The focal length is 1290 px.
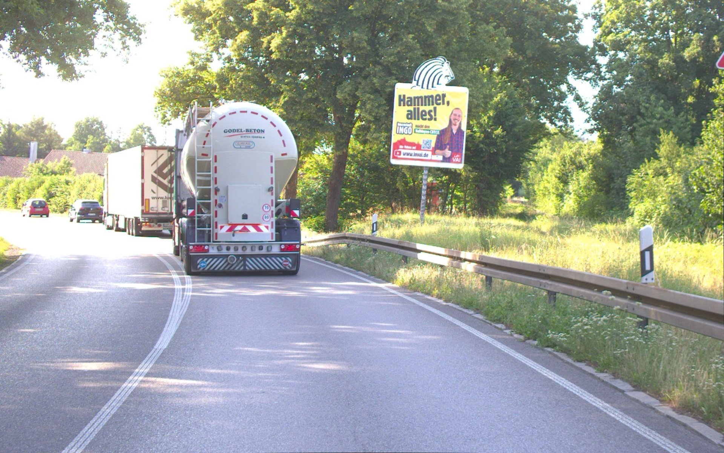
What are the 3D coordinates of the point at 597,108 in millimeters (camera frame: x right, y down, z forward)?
(14241, -6709, 77220)

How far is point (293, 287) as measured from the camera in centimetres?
2403

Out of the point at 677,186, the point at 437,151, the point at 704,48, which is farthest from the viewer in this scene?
the point at 704,48

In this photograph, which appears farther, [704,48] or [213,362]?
[704,48]

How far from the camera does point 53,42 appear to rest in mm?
34646

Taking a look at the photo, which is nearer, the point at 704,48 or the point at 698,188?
the point at 698,188

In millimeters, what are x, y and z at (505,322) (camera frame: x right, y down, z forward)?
(1888, 1292, 16685)

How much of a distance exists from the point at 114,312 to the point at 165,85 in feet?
105

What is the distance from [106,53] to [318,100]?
10417 mm

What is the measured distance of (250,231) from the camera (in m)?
27.5

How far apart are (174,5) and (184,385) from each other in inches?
1695

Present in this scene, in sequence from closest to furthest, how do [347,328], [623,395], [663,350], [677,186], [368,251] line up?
[623,395] → [663,350] → [347,328] → [368,251] → [677,186]

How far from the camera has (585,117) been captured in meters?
76.3

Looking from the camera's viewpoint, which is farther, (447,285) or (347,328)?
(447,285)

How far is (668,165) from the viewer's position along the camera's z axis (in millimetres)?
60396

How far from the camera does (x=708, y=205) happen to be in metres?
40.6

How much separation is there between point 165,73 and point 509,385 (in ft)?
133

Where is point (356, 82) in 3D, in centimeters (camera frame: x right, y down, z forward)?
(-12, -481, 4486)

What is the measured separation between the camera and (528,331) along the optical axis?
15230mm

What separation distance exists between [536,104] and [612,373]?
6269 cm

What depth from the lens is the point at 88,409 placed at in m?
9.70

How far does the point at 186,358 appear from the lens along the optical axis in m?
13.0

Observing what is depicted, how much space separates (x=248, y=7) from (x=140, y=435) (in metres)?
39.6
